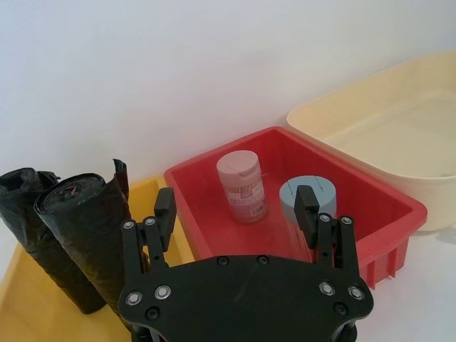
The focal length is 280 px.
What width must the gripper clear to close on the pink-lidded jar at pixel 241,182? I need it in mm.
48 millimetres
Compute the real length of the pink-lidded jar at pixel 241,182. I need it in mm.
95 millimetres
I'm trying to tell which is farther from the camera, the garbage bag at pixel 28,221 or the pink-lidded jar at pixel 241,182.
the pink-lidded jar
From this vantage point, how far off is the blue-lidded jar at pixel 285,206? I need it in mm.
263 millimetres
